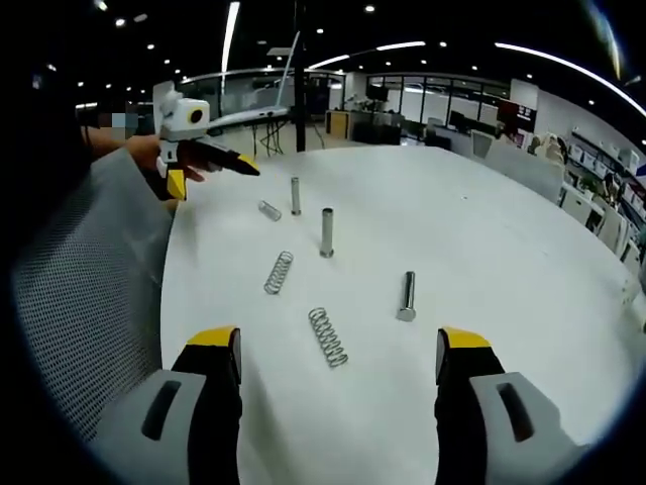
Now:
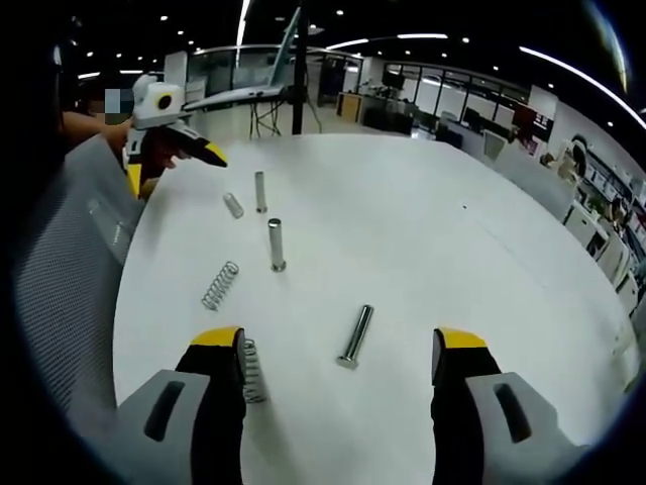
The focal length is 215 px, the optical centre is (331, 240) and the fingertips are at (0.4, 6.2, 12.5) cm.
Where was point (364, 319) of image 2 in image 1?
[409, 281]
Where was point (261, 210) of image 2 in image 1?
[296, 213]
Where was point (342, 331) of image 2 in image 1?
[393, 295]
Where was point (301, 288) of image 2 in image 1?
[350, 269]
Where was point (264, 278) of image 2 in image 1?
[317, 263]
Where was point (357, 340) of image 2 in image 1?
[409, 296]
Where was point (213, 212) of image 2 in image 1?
[249, 218]
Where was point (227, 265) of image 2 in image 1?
[282, 254]
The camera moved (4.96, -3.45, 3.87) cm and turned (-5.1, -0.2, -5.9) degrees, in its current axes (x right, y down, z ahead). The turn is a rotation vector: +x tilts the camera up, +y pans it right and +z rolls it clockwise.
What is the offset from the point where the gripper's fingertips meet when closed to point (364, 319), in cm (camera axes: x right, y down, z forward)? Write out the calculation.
Match in image 1: (409, 281)
Lens distortion: small
Without the rotation = (409, 281) rotated by (5.1, 0.2, 5.9) degrees = (405, 269)
Shift in y = 269 - 319 = -50 px
Pixels from centre = 269 - 240 = 29 px
Depth = (focal length * move down - pixels from centre * move ahead) / shift = (215 * (-3.45) - 29 * 3.87) / (-50) = (-741.75 - 112.23) / (-50) = -853.98 / (-50) = 17.1 cm
Right of the camera ≈ 2.8 cm
Down from the camera ≈ 6.7 cm
From the fingertips = (right, down, depth) - fingertips = (2.8, 6.7, 17.1) - (0.4, 6.2, 12.5) = (2.4, 0.5, 4.6) cm
Between the fingers? no
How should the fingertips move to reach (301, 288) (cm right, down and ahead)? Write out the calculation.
Match in image 1: (350, 269)
Lens distortion: small
Without the rotation = (350, 269) rotated by (5.1, 0.2, 5.9) degrees = (349, 252)
Shift in x = 349 - 301 = 48 px
Pixels from centre = 349 - 331 = 18 px
Depth = (focal length * move right - pixels from centre * move ahead) / shift = (215 * 4.96 - 18 * 3.87) / 48 = (1066.4 - 69.66) / 48 = 996.74 / 48 = 20.8 cm
Right of the camera ≈ -2.9 cm
Down from the camera ≈ 4.8 cm
From the fingertips = (right, down, depth) - fingertips = (-2.9, 4.8, 20.8) - (0.4, 6.2, 12.5) = (-3.3, -1.4, 8.3) cm
Between the fingers? no
